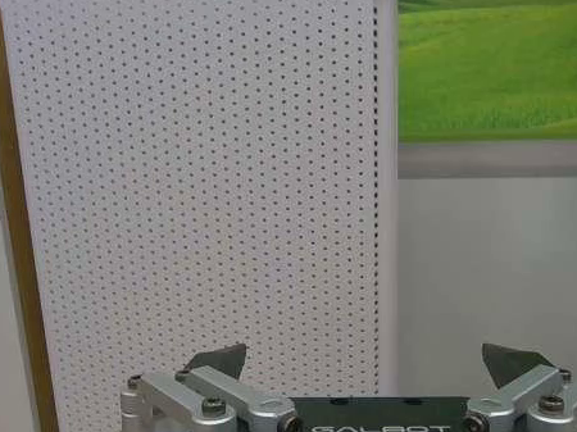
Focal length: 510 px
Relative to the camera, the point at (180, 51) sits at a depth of 697mm.
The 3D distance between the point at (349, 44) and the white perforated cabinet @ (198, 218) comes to 315mm.
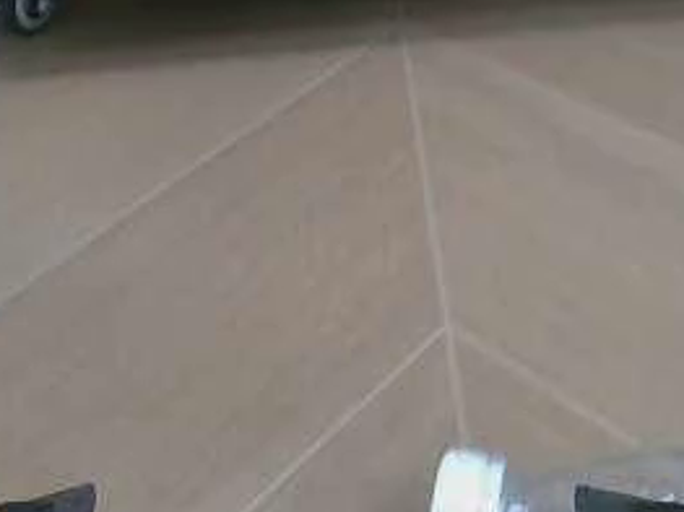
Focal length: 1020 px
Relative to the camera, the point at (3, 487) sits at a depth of 333mm.
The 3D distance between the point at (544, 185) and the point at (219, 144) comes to 143mm.
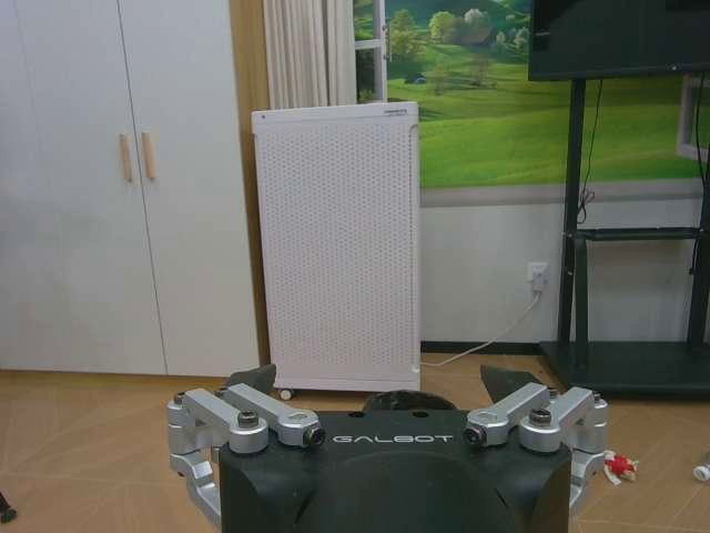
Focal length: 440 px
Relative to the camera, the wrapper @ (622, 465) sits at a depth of 1198mm.
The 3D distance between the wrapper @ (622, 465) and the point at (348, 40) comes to 1745mm.
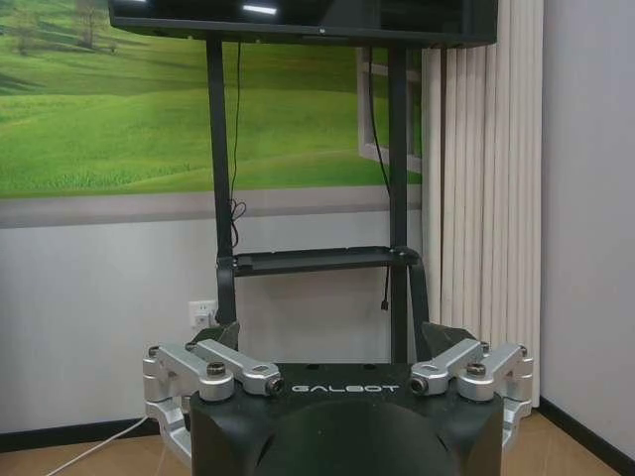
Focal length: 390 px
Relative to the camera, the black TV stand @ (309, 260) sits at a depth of 1024mm.
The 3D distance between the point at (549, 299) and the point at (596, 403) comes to 312mm.
